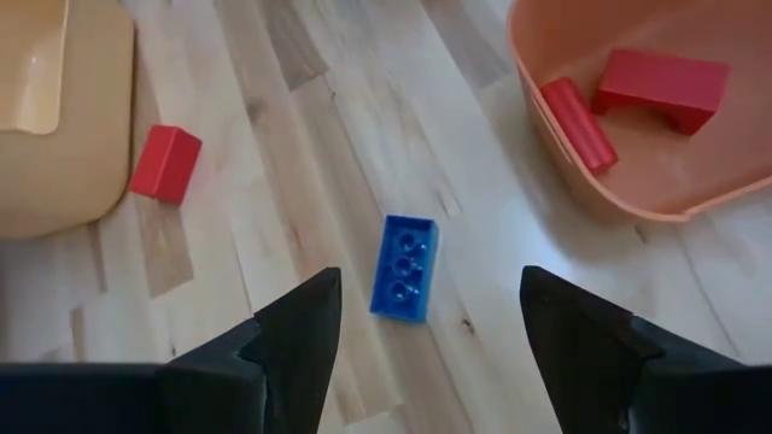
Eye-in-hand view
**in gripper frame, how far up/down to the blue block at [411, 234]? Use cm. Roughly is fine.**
Move the gripper 4 centimeters down.

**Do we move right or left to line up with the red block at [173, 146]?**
Going by the photo, left.

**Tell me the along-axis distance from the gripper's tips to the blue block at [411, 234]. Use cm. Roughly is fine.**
I'd say 14 centimeters.

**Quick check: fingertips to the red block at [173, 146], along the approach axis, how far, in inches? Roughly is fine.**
About 9 inches along the axis.

